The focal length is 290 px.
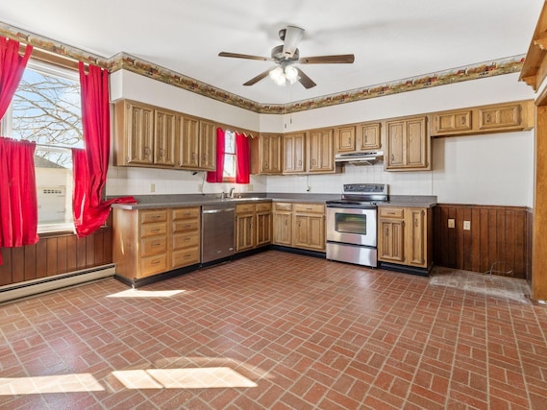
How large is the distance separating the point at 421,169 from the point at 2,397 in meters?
4.74

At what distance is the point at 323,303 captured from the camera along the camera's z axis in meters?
2.94

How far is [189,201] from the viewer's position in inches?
184

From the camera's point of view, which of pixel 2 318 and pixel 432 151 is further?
pixel 432 151

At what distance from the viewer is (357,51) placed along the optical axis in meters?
3.45

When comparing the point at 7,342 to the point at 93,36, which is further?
the point at 93,36

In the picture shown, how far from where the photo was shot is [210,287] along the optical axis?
11.4ft

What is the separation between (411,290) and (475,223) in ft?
5.19

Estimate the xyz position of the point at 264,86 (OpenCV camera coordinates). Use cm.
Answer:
(-13, -195, 472)

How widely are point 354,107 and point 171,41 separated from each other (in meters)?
2.98

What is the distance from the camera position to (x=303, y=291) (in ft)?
10.9

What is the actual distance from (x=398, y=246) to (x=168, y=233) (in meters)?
3.15

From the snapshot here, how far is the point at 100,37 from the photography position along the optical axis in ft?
10.9

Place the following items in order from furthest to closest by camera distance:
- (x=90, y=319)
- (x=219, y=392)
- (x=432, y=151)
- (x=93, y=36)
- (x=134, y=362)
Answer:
(x=432, y=151)
(x=93, y=36)
(x=90, y=319)
(x=134, y=362)
(x=219, y=392)

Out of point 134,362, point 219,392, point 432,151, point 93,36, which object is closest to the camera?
point 219,392

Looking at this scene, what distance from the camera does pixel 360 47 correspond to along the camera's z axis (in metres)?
3.36

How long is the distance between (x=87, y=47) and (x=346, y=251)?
14.4 feet

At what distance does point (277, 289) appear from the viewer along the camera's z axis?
3.39 metres

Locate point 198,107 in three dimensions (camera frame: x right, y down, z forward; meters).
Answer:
(-1.17, -1.54, 4.56)

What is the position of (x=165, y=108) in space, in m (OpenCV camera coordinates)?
(-1.51, -1.36, 4.11)

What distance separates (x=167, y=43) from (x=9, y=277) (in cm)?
305

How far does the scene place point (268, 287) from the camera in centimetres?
346

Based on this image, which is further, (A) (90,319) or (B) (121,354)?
(A) (90,319)
